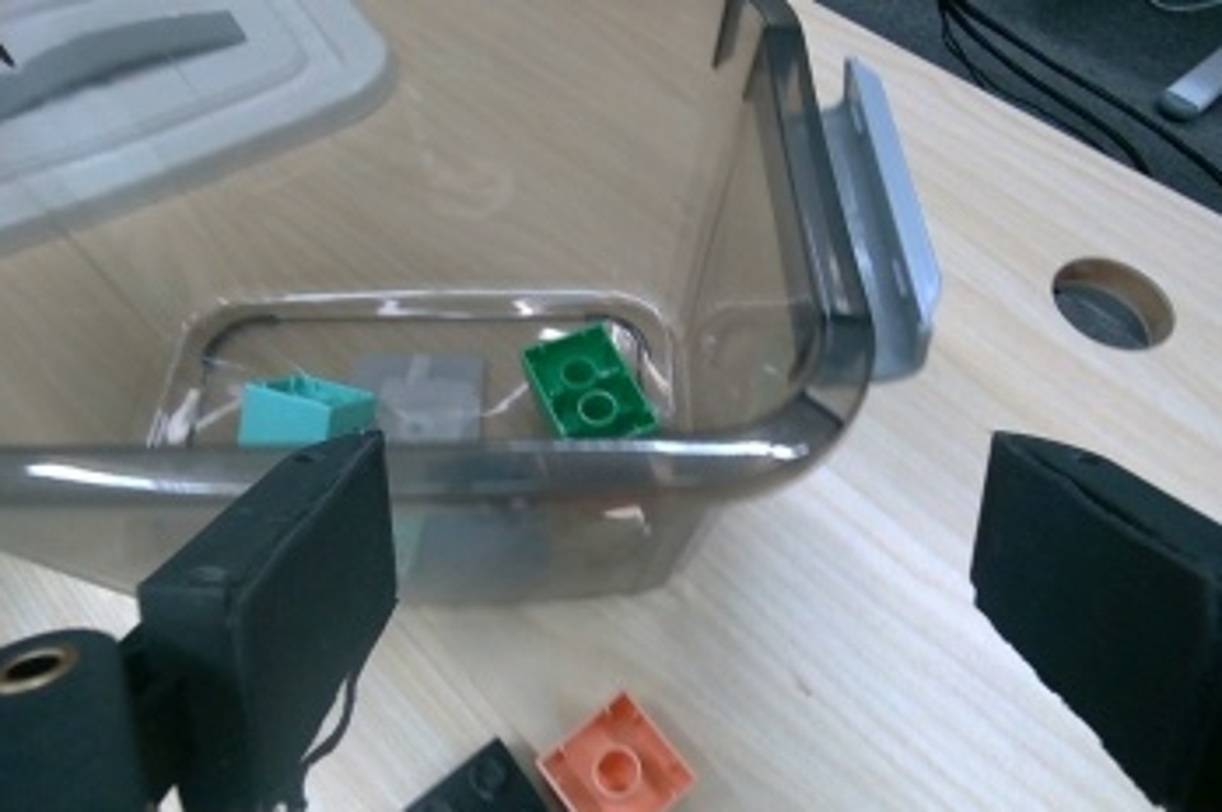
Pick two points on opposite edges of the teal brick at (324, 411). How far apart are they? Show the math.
True size ~ 4.3 cm
Edge pixels: (239, 411), (372, 411)
Size in pixels = 372 - 239 = 133 px
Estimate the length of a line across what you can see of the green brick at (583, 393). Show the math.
True size ~ 3.5 cm
Edge pixels: (541, 412), (631, 372)
Size in pixels = sqrt((631 - 541)**2 + (412 - 372)**2) = 98 px
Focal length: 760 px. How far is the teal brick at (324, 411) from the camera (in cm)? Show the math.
Distance from the camera = focal length * true size / size in pixels = 760 * 4.3 / 133 = 24.6 cm
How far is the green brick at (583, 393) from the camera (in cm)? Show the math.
Distance from the camera = focal length * true size / size in pixels = 760 * 3.5 / 98 = 27.1 cm
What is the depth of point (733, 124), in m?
0.220
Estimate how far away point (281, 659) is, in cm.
6.9
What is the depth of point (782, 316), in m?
0.174
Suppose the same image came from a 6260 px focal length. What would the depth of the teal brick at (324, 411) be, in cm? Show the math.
Distance from the camera = focal length * true size / size in pixels = 6260 * 4.3 / 133 = 202.4 cm
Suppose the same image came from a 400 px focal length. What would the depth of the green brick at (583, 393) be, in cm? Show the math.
Distance from the camera = focal length * true size / size in pixels = 400 * 3.5 / 98 = 14.3 cm
